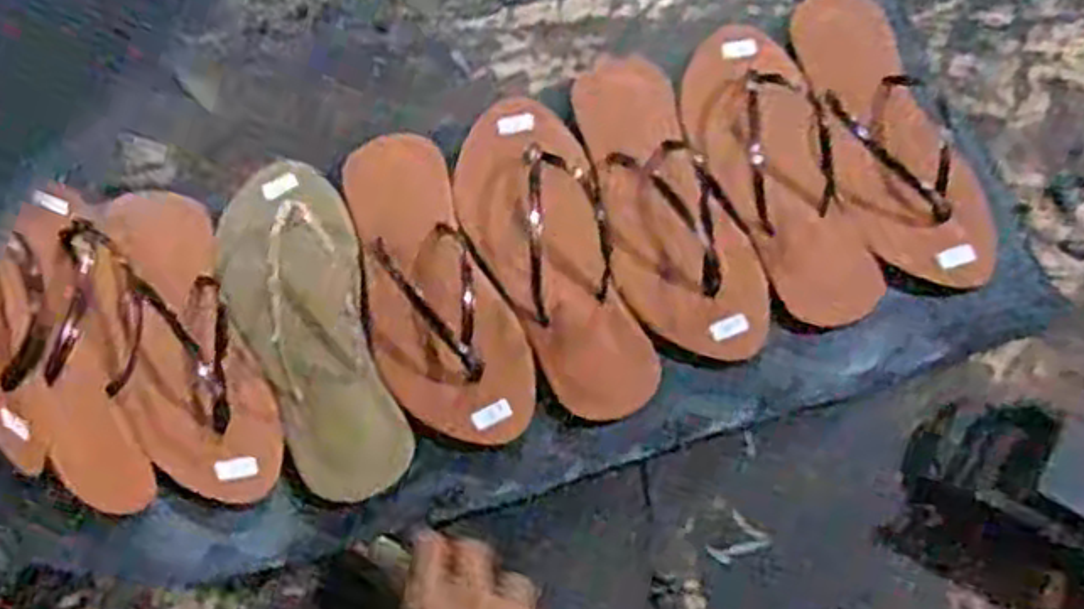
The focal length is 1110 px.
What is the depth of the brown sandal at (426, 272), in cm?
72.7
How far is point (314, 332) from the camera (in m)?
0.701
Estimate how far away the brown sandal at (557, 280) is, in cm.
73.6
